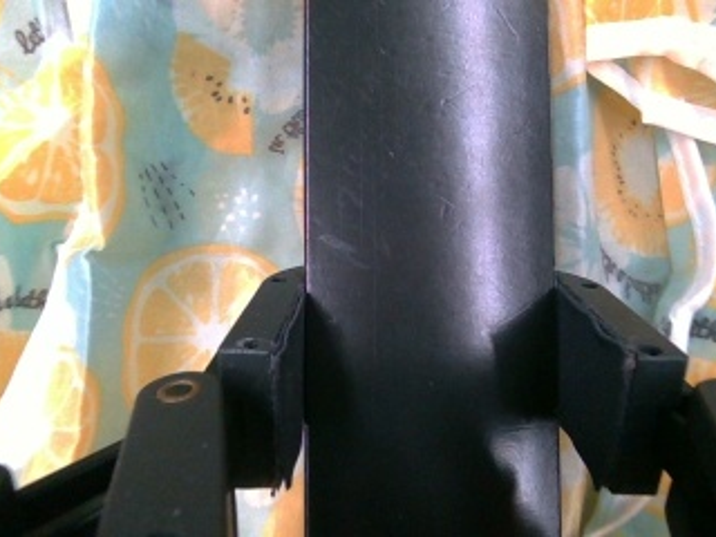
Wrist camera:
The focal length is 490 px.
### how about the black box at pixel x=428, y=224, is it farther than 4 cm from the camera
yes

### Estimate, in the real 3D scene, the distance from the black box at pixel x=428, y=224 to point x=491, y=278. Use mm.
Around 15 mm.

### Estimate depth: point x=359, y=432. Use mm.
Estimated at 89 mm.

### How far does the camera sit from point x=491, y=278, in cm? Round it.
9 cm.

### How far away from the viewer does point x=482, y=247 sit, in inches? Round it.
I'd estimate 4 in.

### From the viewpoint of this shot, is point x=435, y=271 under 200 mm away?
yes

